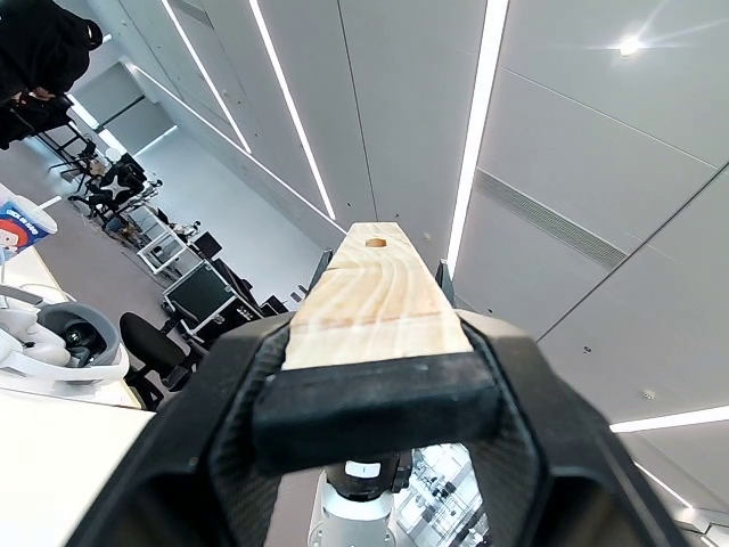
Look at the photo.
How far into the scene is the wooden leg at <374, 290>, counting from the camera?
9.2 cm
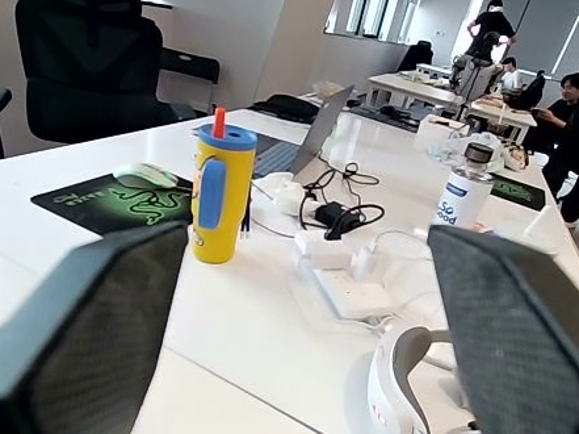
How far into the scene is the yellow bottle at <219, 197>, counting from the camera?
56.5 cm
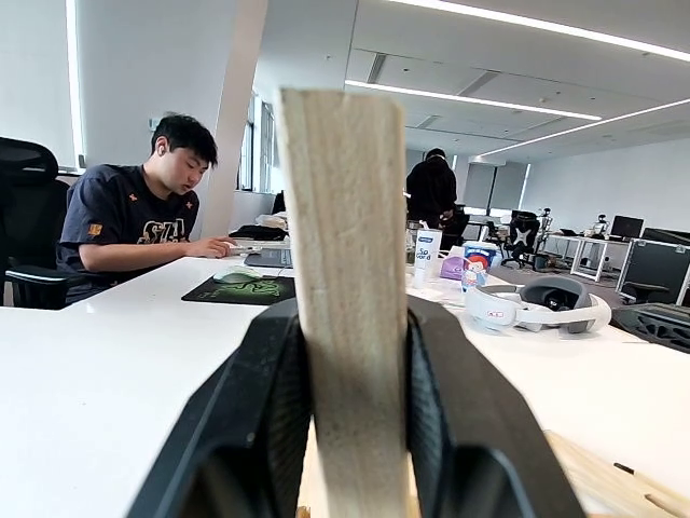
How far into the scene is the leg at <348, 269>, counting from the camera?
6.7 cm
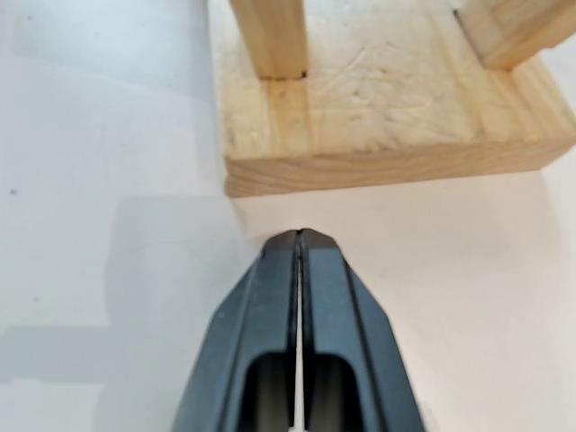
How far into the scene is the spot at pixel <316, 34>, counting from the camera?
11.1 cm
